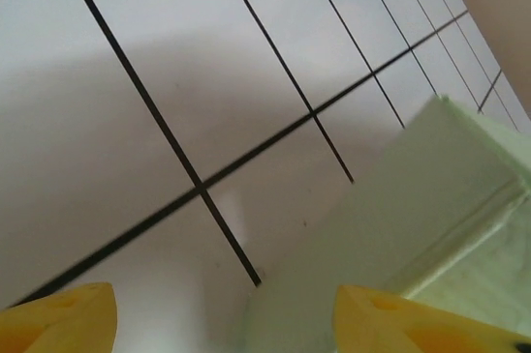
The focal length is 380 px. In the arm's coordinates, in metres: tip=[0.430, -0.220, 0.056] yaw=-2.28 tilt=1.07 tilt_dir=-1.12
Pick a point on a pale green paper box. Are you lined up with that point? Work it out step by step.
Pale green paper box: pixel (432, 229)
Spot straight below the gripper: (142, 316)
Error right in the image ≈ 0.033 m
Error up in the image ≈ 0.015 m
Image right, in the arm's axes = (cos(yaw), sin(yaw)) = (cos(-2.28), sin(-2.28)) = (-0.651, -0.759)
Image up, in the arm's axes = (-sin(yaw), cos(yaw)) = (0.759, -0.651)
Move = error right * image right + error up * image up = 0.033 * (-0.651, -0.759) + 0.015 * (0.759, -0.651) = (-0.010, -0.035) m
New position = tip + move = (0.430, -0.220) + (-0.010, -0.035) = (0.420, -0.255) m
Length of the move = sqrt((-0.010)^2 + (-0.035)^2) = 0.036 m
Lined up (within 0.02 m)? 0.036 >= 0.02, so no
